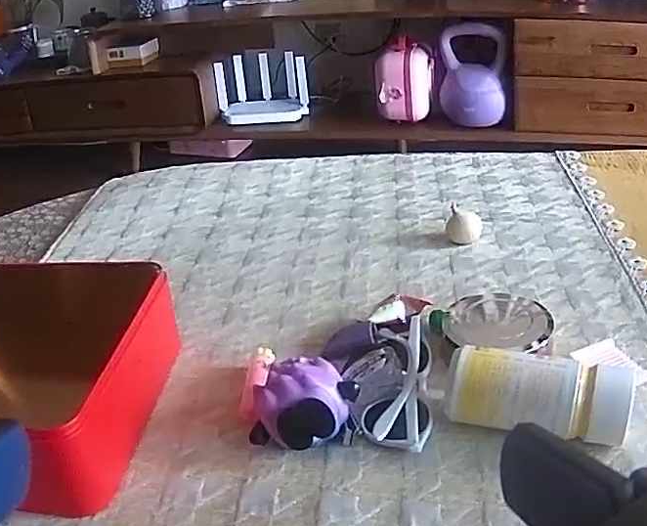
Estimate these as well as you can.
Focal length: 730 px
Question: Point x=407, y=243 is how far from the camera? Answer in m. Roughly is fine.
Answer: Roughly 0.63 m.

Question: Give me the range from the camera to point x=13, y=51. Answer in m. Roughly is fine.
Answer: Roughly 2.20 m.

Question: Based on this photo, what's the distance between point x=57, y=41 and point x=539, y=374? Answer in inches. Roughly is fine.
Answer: Roughly 86 in.

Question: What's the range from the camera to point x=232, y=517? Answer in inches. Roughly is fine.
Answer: Roughly 14 in.

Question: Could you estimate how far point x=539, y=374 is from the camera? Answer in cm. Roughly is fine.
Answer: Roughly 39 cm.

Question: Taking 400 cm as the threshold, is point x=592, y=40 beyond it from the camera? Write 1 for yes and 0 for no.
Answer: 0

